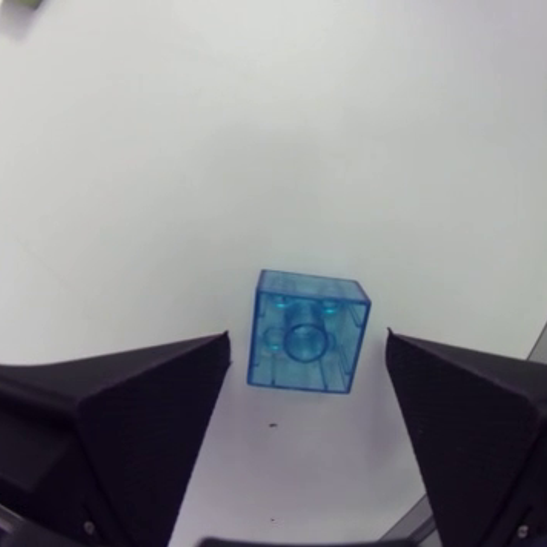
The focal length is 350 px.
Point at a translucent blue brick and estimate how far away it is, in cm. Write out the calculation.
Location: (312, 308)
Opposite edges: (302, 389), (316, 276)
Size in the image = √((316 - 302)² + (389 - 276)²) = 114 px
True size ≈ 3.7 cm
Distance = focal length · true size / size in the image = 350 · 3.7 / 114 = 11.4 cm
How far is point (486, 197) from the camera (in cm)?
11.3
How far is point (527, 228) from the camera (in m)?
0.117
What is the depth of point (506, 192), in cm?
11.3
